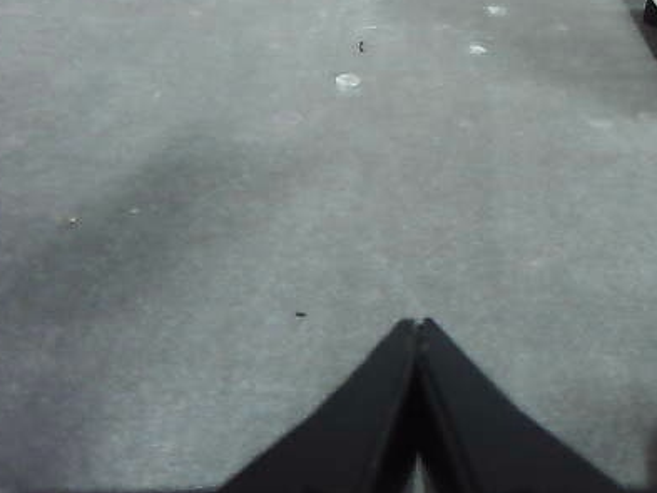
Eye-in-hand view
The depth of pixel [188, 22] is 51 centimeters.
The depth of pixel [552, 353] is 28 centimeters.
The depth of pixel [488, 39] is 50 centimeters.
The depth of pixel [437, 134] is 40 centimeters.
